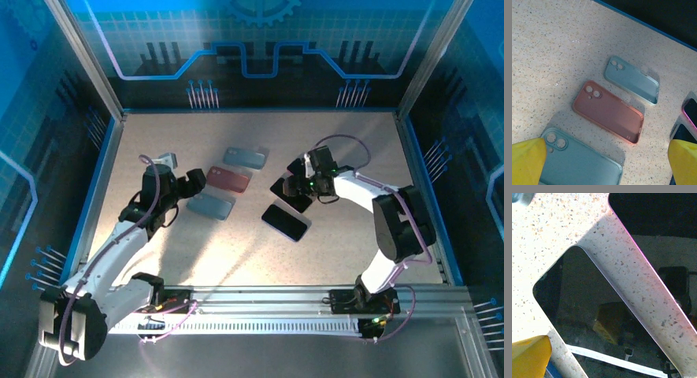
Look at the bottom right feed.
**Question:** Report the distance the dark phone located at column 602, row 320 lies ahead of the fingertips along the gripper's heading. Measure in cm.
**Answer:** 3.4 cm

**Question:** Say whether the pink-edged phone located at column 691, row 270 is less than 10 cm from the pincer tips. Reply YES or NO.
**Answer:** YES

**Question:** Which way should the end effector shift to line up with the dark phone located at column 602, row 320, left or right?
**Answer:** left

